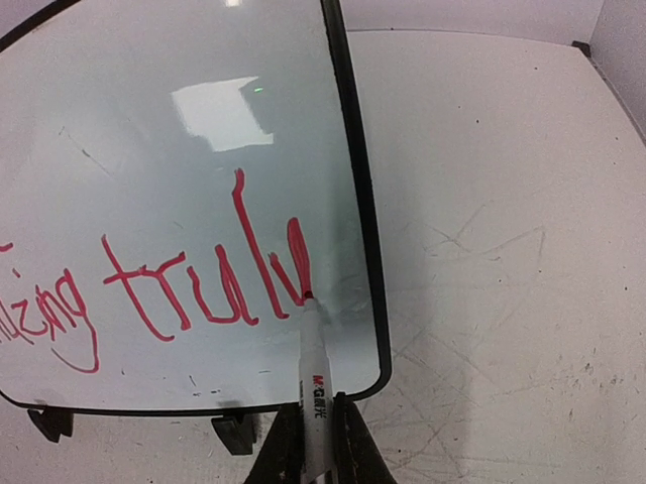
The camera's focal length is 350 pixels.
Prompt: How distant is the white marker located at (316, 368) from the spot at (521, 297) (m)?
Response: 0.171

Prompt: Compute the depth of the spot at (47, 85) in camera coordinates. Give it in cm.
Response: 9.4

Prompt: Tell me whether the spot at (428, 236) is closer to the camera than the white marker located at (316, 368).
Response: no

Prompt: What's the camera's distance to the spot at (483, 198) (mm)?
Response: 246

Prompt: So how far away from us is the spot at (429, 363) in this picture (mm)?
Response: 195

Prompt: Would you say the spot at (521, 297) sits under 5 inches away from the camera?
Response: no

